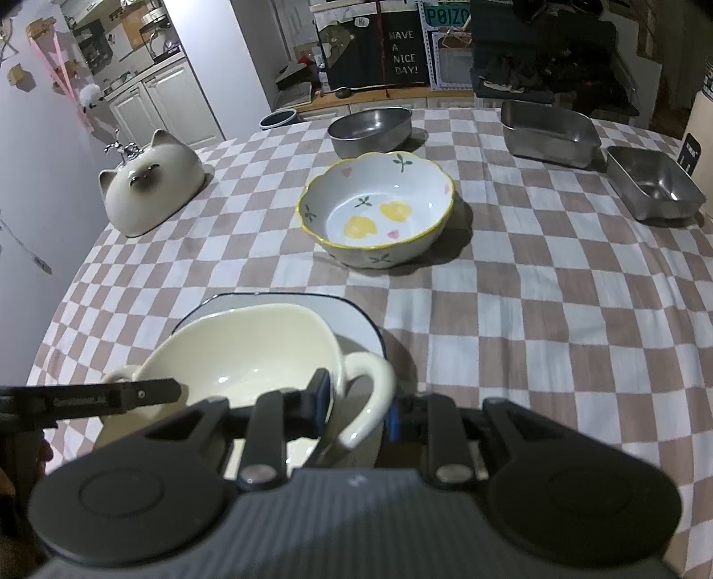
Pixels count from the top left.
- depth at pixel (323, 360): 17.0 cm
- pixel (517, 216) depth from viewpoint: 30.3 cm
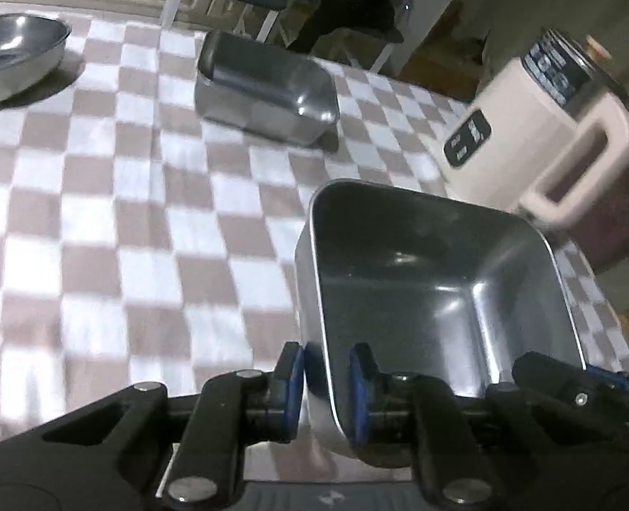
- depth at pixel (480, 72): 255.5 cm
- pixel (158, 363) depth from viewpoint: 25.4 cm
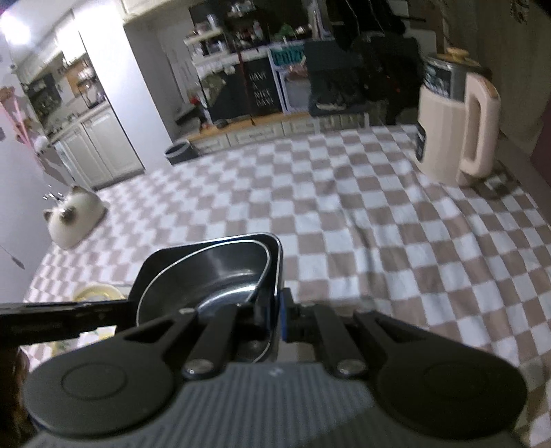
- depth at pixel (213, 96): 186.3 cm
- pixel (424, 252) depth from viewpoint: 30.8 cm
